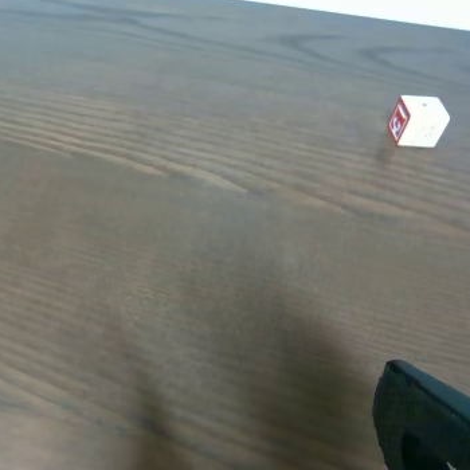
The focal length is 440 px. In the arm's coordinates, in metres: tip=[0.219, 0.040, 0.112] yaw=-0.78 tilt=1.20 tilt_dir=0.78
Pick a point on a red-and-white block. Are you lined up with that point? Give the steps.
Red-and-white block: at (418, 122)
Spot straight below the gripper: below the image
Error right in the image ≈ 0.193 m
Error up in the image ≈ 0.251 m
Image right, in the arm's axes = (cos(yaw), sin(yaw)) = (cos(-0.78), sin(-0.78)) = (0.711, -0.703)
Image up, in the arm's axes = (-sin(yaw), cos(yaw)) = (0.703, 0.711)
Move = error right * image right + error up * image up = 0.193 * (0.711, -0.703) + 0.251 * (0.703, 0.711) = (0.314, 0.043) m
New position = tip + move = (0.219, 0.040) + (0.314, 0.043) = (0.533, 0.083) m
Distance to move = sqrt(0.314^2 + 0.043^2) = 0.317 m
Lined up (within 0.02 m)? 0.317 >= 0.02, so no
